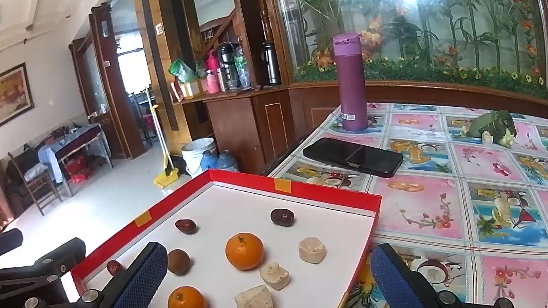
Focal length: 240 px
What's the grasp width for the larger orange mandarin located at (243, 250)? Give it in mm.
Approximately 36 millimetres.
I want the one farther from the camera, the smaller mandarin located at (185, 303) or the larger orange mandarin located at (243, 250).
The larger orange mandarin.
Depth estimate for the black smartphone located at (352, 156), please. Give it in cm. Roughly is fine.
Approximately 39 centimetres.
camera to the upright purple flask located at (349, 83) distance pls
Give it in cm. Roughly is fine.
Approximately 49 centimetres.
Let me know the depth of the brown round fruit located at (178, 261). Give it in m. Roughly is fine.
Approximately 0.22 metres.
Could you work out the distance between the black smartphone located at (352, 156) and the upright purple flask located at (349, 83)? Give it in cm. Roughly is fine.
Approximately 20 centimetres.
